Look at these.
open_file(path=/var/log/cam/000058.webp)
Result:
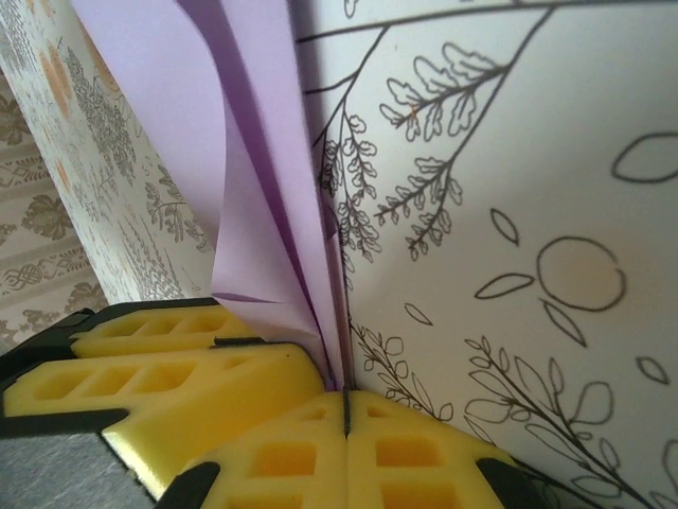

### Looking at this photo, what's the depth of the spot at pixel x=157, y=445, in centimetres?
Approximately 7.1 centimetres

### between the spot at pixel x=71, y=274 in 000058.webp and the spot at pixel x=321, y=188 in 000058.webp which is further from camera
The spot at pixel x=71, y=274 in 000058.webp

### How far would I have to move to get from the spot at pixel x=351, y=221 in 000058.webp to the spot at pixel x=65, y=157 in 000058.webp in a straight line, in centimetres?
Approximately 37.4 centimetres

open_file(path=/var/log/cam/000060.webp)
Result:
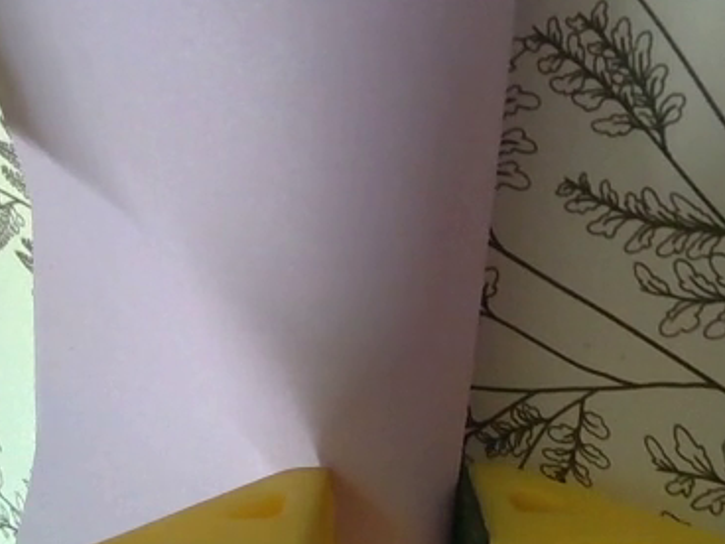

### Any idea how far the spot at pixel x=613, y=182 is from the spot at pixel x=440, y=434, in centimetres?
Approximately 3.8 centimetres

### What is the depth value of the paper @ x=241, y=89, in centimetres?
Approximately 9.8 centimetres

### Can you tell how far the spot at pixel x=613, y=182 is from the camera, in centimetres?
Approximately 7.9 centimetres

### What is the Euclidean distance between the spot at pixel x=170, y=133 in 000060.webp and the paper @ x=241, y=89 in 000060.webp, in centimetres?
Approximately 1.6 centimetres

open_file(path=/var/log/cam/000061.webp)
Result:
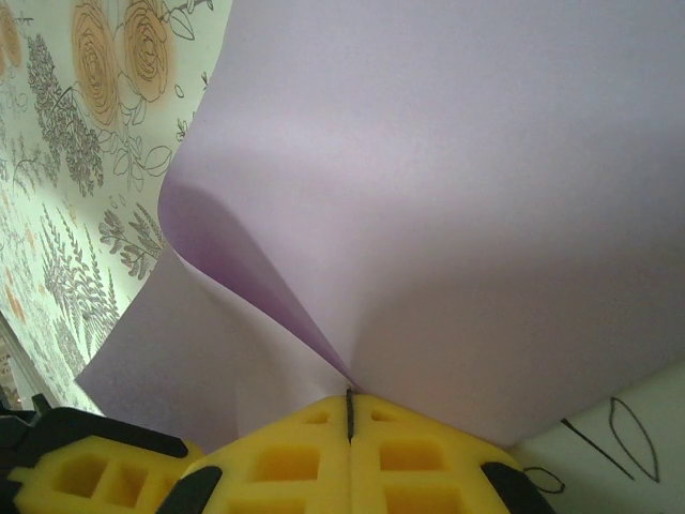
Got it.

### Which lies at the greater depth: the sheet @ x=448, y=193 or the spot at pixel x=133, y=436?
The spot at pixel x=133, y=436

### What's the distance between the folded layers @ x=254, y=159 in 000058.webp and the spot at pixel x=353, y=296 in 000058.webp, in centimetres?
Approximately 3.2 centimetres

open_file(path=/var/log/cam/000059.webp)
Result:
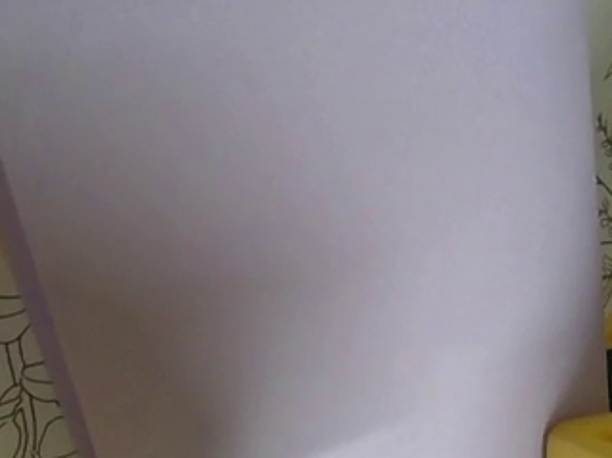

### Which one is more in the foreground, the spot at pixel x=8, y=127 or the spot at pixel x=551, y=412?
The spot at pixel x=8, y=127

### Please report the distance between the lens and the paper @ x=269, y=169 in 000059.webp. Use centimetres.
Approximately 10.5 centimetres

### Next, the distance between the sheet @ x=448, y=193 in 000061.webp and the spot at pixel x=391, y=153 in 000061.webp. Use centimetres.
Approximately 1.2 centimetres

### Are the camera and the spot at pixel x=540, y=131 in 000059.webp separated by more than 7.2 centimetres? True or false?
True

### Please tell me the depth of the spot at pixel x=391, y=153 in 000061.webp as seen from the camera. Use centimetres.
Approximately 7.0 centimetres

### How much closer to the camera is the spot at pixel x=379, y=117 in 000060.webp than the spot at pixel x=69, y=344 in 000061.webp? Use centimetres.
21.3 centimetres

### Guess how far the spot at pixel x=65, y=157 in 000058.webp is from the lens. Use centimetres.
Approximately 35.0 centimetres

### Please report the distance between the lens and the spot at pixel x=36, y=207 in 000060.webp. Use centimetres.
Approximately 13.6 centimetres

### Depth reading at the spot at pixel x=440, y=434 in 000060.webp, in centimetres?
Approximately 9.6 centimetres

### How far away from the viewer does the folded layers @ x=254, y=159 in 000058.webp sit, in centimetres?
Approximately 7.8 centimetres

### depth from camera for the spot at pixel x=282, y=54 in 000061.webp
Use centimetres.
Approximately 8.2 centimetres

